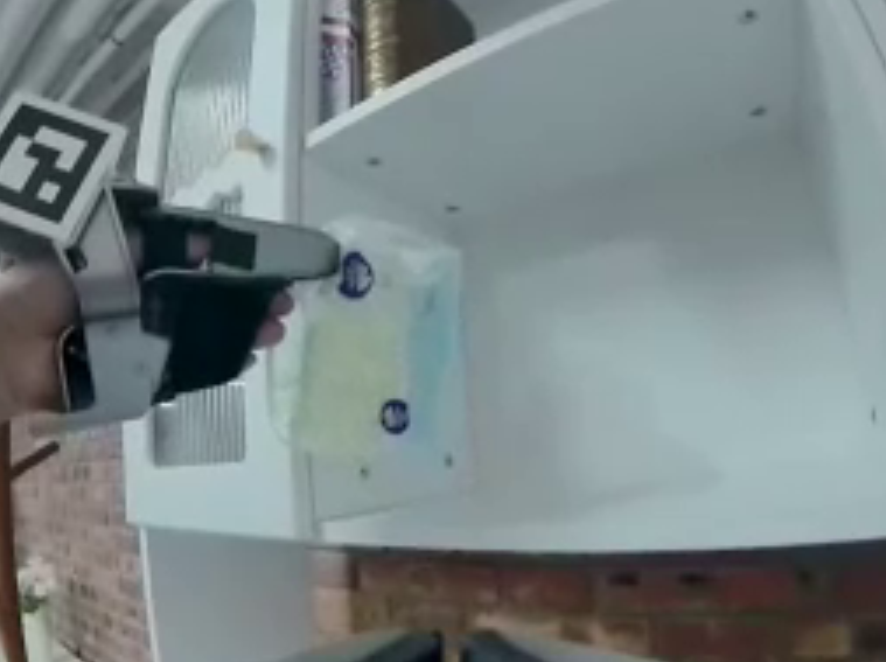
(1) What's the actual width across the pack at column 379, row 352?
a) 22.2 cm
b) 11.0 cm
Solution: b)
